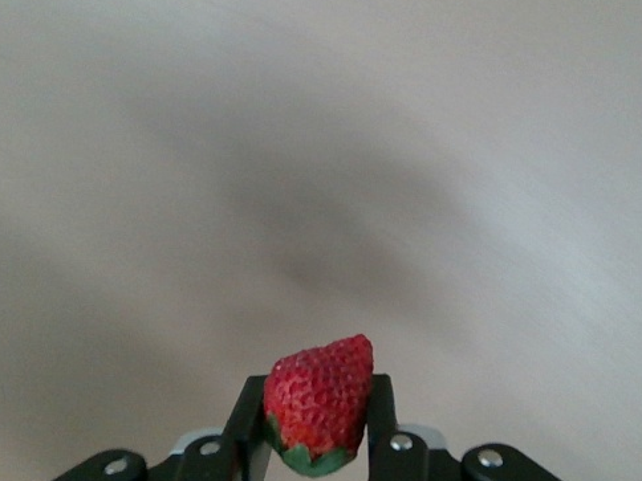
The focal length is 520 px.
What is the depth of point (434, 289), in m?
0.255
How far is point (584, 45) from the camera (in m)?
0.237
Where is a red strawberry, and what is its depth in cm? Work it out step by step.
Pixel: (317, 388)
Edges: (318, 347), (318, 475)
Apparent size = 475 - 347 = 128 px
Physical size ~ 3.2 cm
Distance from the camera = focal length * physical size / apparent size = 520 * 3.2 / 128 = 13.0 cm
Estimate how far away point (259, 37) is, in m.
0.260
